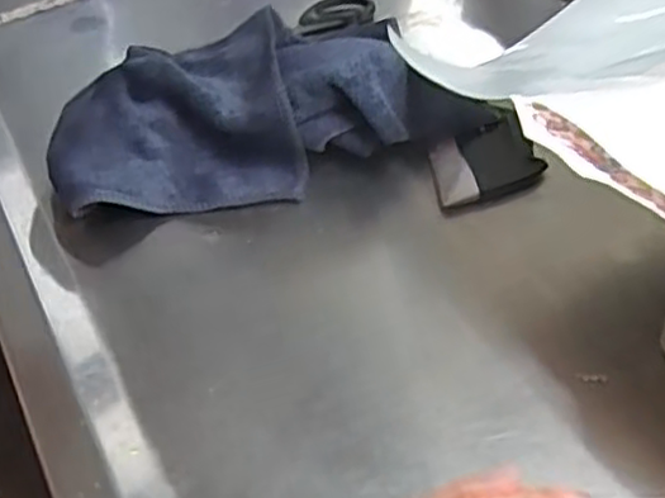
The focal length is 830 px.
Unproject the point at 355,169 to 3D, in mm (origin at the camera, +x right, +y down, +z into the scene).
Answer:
(13, -45, 468)

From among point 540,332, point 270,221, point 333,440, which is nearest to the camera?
point 333,440

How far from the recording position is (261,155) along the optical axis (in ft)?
1.51

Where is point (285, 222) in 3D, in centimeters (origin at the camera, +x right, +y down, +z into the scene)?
(-2.5, -1.4, 44.3)

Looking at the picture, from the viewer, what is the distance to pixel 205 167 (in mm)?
462

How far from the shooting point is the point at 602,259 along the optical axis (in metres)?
0.42

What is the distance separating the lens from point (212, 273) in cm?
42.1

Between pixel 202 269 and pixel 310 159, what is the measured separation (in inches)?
3.57

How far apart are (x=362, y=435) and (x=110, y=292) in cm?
15.4

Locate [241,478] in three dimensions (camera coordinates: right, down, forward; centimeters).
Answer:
(-3.7, 9.3, 34.4)

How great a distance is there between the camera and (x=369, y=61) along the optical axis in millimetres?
443

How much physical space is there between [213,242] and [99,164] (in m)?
0.08

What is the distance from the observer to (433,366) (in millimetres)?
383

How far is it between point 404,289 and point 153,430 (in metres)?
0.14

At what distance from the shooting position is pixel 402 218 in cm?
44.6

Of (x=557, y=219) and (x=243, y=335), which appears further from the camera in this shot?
(x=557, y=219)

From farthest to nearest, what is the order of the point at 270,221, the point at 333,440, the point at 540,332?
the point at 270,221, the point at 540,332, the point at 333,440

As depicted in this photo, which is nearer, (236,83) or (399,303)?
(399,303)

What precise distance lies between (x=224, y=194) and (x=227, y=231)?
24 millimetres

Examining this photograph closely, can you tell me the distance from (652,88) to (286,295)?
19.2 cm

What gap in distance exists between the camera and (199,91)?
17.54 inches

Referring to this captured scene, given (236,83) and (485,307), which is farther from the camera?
(236,83)

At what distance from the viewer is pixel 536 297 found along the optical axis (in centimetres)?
41.1
